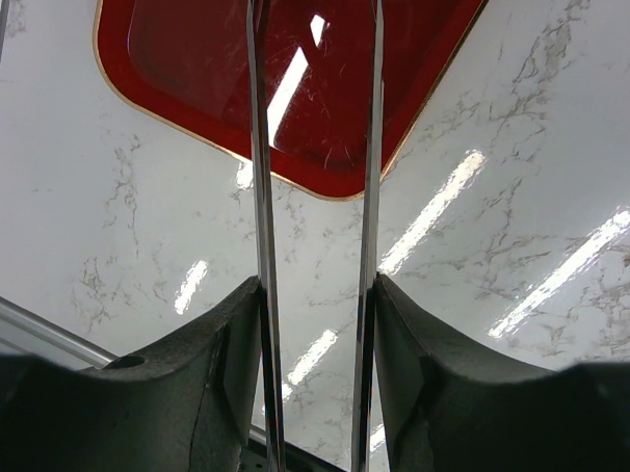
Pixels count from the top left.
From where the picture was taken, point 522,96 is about 8.3 in away.
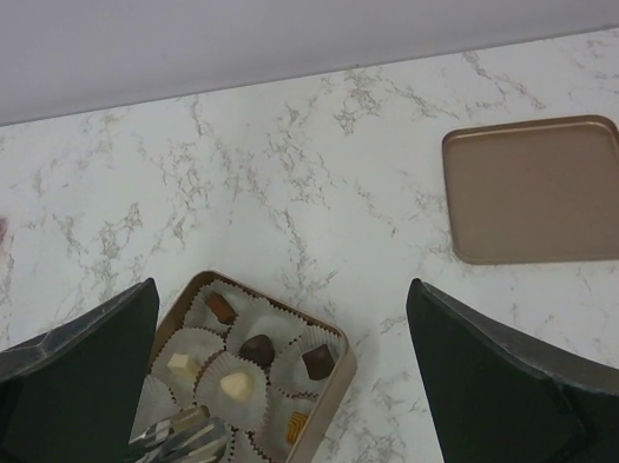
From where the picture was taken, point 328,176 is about 23.3 in away.
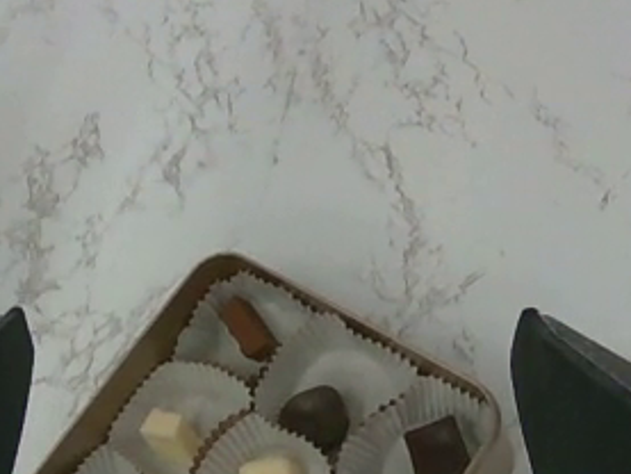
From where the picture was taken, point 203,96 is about 24.7 in away.
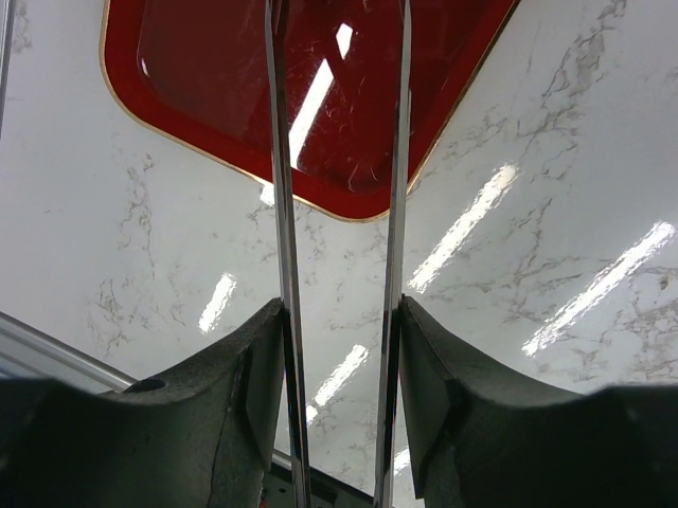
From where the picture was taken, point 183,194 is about 10.1 in away.
